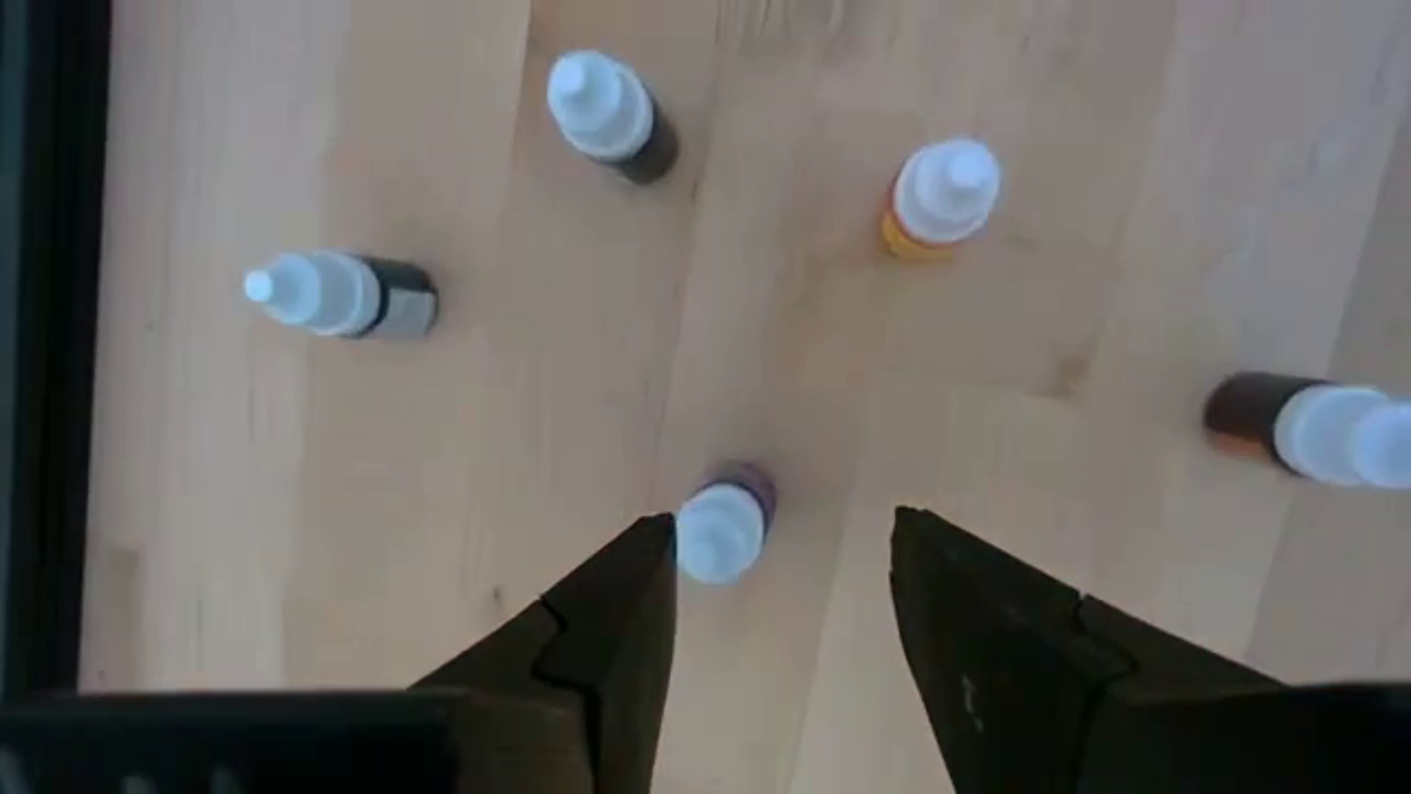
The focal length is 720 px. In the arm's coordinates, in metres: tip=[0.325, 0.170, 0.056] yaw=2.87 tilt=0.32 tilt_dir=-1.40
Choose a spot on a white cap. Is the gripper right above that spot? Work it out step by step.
White cap: at (600, 100)
Spot straight below the gripper: (790, 472)
Gap right in the image ≈ -0.032 m
Gap up in the image ≈ 0.073 m
Image right, in the arm's axes = (cos(yaw), sin(yaw)) = (cos(2.87), sin(2.87)) = (-0.963, 0.268)
Image up, in the arm's axes = (-sin(yaw), cos(yaw)) = (-0.268, -0.963)
Move = gap right × image right + gap up × image up = -0.032 × (-0.963, 0.268) + 0.073 × (-0.268, -0.963) = (0.011, -0.079) m
Goal = tip + move = (0.325, 0.170) + (0.011, -0.079) = (0.336, 0.091) m
Distance to move = √(0.011² + (-0.079)²) = 0.080 m
Lined up (within 0.02 m)? 0.080 ≥ 0.02, so no
